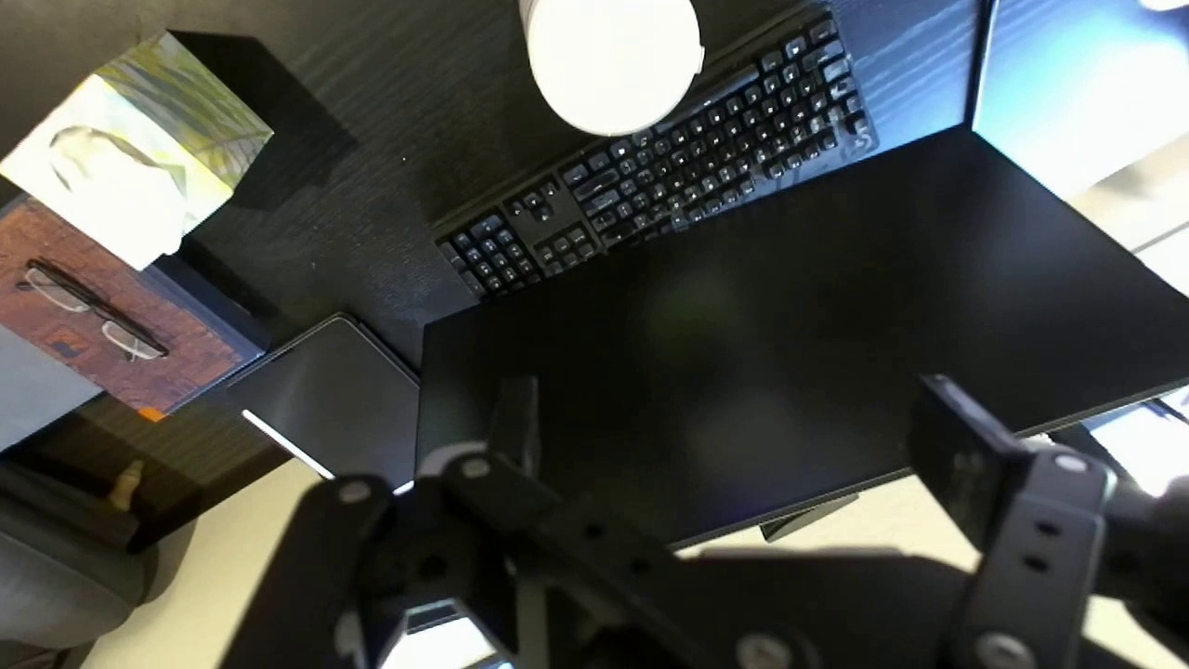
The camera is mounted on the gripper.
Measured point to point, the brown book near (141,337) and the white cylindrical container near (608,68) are 503mm apart.
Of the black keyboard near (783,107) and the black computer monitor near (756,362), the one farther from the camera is the black keyboard.
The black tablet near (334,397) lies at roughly 778mm from the camera.
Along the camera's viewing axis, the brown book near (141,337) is 627mm out.
